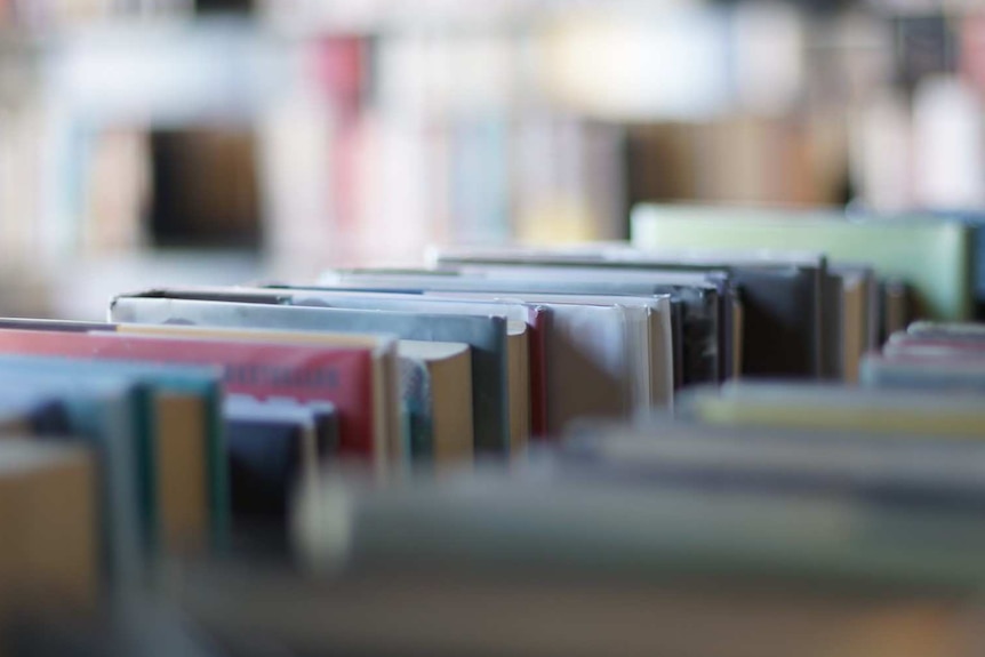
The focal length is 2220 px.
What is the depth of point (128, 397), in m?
0.614
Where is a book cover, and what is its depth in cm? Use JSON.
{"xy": [351, 321], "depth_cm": 74.2}
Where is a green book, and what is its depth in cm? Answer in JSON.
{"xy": [837, 238], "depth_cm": 110.2}
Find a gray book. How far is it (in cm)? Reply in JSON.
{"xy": [581, 282], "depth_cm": 82.3}
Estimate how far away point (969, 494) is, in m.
0.515
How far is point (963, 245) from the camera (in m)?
1.074
